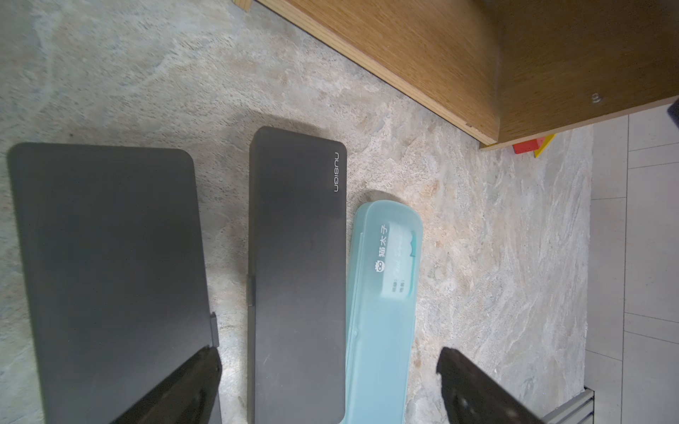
by how far is the branded matte black rectangular case located at 298,164 above or below the gripper axis in the wrist cam image
(Unit: millimetres) up 48 millimeters
Check: the branded matte black rectangular case located at 298,164 lies to the left of the end effector? Answer yes or no. yes
Is the teal case located at 387,224 leftward or rightward of the gripper? right
How far must the jaws travel forward to reach the level of the teal case located at 387,224? (Unit: millimetres) 124 millimeters
I need the approach-axis distance from the fingertips to the branded matte black rectangular case located at 298,164. (Unit: millimetres) 96 millimeters
